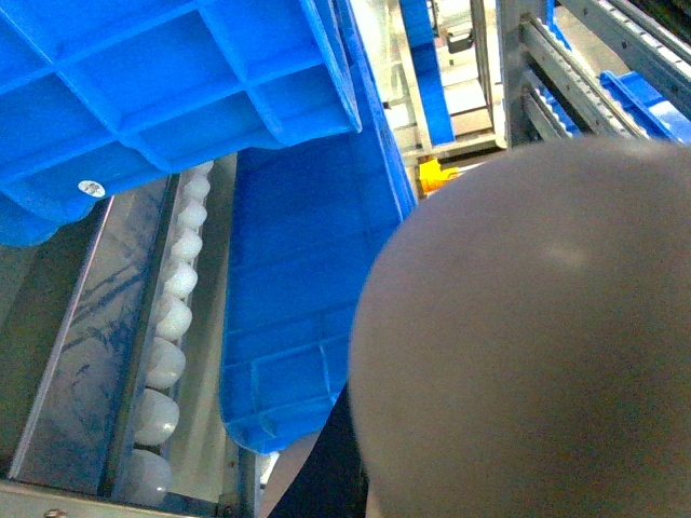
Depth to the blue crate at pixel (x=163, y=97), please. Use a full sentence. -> The image puts the blue crate at pixel (x=163, y=97) at a depth of 0.14 m.
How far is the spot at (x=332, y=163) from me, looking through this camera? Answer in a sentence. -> The distance between the camera and the spot at (x=332, y=163) comes out to 0.40 m.
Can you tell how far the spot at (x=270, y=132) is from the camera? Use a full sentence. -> Looking through the camera, the spot at (x=270, y=132) is about 0.15 m away.
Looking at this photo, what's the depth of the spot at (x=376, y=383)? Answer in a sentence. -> The distance between the camera and the spot at (x=376, y=383) comes out to 0.07 m.
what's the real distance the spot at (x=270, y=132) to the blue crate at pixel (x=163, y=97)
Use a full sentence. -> Taking depth into account, the spot at (x=270, y=132) and the blue crate at pixel (x=163, y=97) are 0.03 m apart.
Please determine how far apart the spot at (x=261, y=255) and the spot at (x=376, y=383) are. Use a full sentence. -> Going straight from the spot at (x=261, y=255) to the spot at (x=376, y=383) covers 0.29 m.
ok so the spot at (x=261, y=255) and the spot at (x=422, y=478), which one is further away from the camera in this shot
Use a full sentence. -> Given the spot at (x=261, y=255) and the spot at (x=422, y=478), the farther one from the lens is the spot at (x=261, y=255).
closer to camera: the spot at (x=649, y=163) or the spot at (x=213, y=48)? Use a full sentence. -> Out of the spot at (x=649, y=163) and the spot at (x=213, y=48), closest to the camera is the spot at (x=649, y=163).
